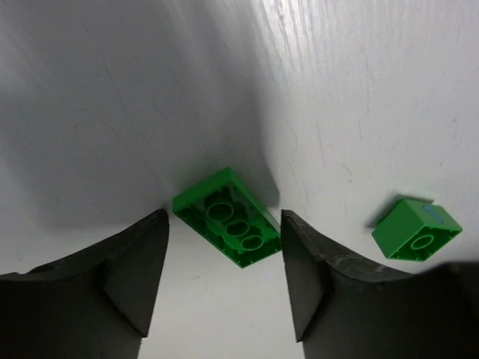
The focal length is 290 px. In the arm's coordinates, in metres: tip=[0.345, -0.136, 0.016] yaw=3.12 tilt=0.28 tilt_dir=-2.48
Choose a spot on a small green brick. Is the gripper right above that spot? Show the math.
Small green brick: at (416, 233)
Going straight down, the gripper lands at: (223, 215)
Offset right in the image ≈ 0.101 m
Offset up in the image ≈ -0.014 m
Image right, in the arm's axes = (cos(yaw), sin(yaw)) = (cos(3.12), sin(3.12)) = (-1.000, 0.022)
Image up, in the arm's axes = (-sin(yaw), cos(yaw)) = (-0.022, -1.000)
Move = offset right × image right + offset up × image up = 0.101 × (-1.000, 0.022) + (-0.014) × (-0.022, -1.000) = (-0.101, 0.016) m
New position = tip + move = (0.345, -0.136) + (-0.101, 0.016) = (0.244, -0.120) m
Length of the move = √((-0.101)² + 0.016²) = 0.102 m
Lined up (within 0.02 m)? 0.102 ≥ 0.02, so no
